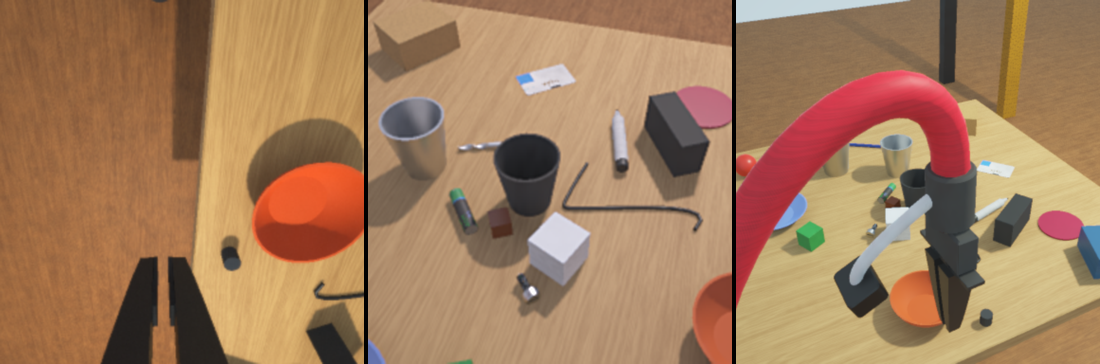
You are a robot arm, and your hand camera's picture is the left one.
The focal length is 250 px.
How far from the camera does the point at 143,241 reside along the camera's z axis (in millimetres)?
1155

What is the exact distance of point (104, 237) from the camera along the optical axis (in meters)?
1.137

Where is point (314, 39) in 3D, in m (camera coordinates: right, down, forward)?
(0.118, -0.131, 0.244)

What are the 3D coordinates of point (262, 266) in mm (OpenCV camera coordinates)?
(105, 114, 357)

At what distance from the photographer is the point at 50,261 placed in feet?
3.881

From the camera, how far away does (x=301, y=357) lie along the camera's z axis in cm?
44.3

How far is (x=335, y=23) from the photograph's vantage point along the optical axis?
24.0cm

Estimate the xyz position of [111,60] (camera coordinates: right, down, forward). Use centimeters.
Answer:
(-24.5, -41.0, 83.6)

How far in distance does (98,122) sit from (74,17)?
33.7 centimetres

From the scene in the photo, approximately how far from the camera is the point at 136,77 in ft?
2.832

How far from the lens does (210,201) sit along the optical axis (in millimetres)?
311

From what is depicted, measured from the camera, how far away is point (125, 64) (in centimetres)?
84.4

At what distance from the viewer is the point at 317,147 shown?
0.289 metres
